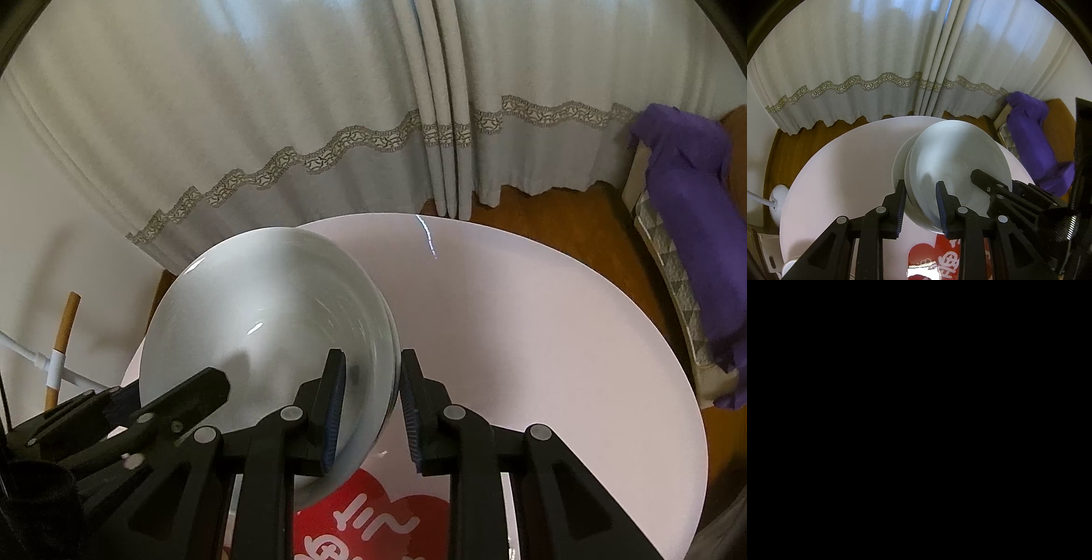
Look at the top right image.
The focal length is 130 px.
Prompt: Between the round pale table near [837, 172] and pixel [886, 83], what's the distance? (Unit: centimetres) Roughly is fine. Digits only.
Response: 72

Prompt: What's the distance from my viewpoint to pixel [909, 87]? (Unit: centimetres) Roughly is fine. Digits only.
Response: 80

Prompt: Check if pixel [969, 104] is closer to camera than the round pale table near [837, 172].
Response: no

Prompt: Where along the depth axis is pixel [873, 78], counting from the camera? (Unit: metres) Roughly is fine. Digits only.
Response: 0.69

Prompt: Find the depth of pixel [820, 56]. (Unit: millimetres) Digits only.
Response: 450

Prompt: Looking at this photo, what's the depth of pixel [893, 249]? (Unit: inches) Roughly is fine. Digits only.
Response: 6

